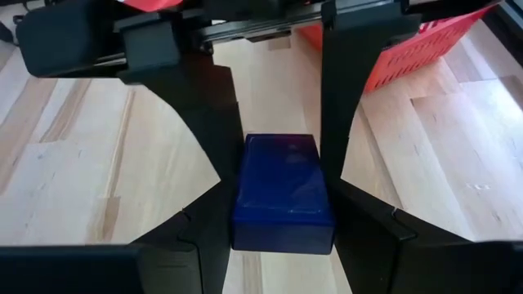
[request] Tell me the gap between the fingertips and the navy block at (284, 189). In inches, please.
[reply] 0.5 inches
